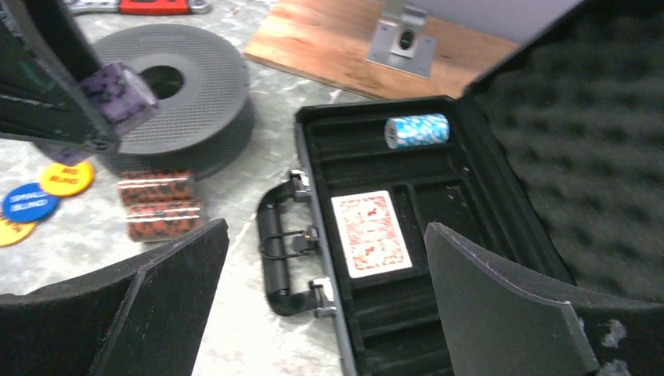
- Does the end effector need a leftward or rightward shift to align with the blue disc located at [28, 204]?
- left
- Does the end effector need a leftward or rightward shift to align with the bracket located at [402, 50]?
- right
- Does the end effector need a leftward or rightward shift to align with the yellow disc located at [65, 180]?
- left
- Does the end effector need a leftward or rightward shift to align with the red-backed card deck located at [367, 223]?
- right
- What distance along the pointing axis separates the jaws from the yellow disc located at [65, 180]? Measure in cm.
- 16.0cm
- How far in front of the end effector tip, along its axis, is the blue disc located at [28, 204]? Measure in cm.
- 12.9cm
